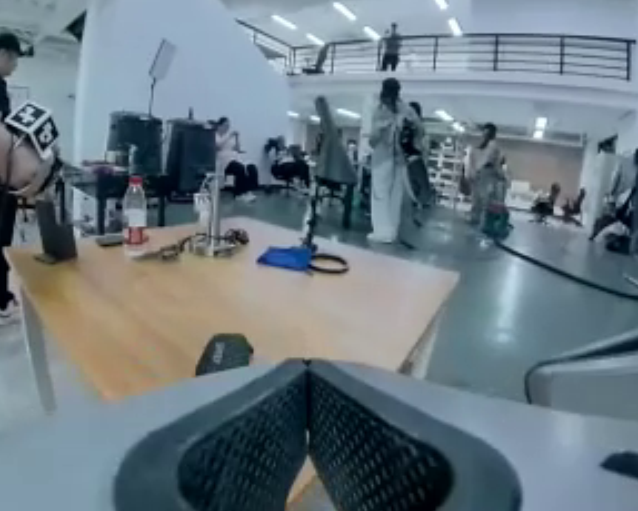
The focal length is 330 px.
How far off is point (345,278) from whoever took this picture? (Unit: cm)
94.9 centimeters
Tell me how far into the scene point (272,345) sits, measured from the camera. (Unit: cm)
58.8 centimeters
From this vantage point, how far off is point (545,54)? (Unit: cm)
451.9 centimeters
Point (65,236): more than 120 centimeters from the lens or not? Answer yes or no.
no
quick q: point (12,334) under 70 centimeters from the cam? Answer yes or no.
no
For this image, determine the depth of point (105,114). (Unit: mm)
2850 millimeters
